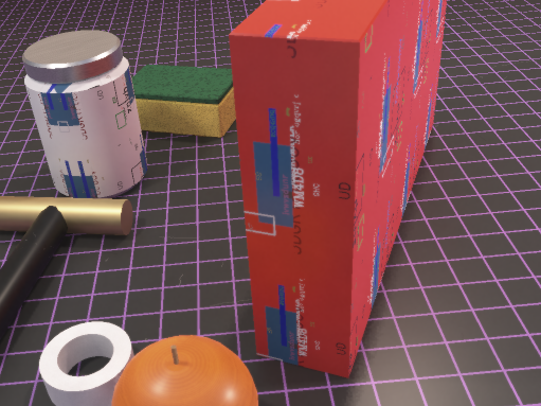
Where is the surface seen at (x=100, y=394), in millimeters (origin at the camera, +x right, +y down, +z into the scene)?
(-92, 103, 335)

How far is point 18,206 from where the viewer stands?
0.469 meters

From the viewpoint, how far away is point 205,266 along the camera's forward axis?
439 millimetres

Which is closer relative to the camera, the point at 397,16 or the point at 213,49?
the point at 397,16

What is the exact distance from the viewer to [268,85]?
269mm

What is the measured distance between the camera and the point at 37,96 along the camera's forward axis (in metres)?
0.465

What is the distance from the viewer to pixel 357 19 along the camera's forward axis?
0.265m

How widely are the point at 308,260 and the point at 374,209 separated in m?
0.052

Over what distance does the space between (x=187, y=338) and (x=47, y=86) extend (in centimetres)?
25.2

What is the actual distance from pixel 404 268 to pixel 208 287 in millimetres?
131

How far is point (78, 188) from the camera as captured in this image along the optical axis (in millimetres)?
503

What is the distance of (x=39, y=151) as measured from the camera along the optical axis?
23.31 inches

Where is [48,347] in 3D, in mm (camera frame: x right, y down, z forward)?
(-128, 83, 356)

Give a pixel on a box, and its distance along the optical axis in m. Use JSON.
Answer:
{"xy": [338, 125], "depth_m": 0.269}

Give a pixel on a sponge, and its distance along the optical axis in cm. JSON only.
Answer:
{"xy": [184, 100], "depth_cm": 57.9}

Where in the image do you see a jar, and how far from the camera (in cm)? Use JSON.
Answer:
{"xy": [86, 113], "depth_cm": 46.8}

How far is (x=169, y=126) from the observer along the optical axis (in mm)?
600

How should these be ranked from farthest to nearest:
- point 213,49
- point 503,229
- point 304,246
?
point 213,49
point 503,229
point 304,246

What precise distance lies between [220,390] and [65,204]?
0.801 ft
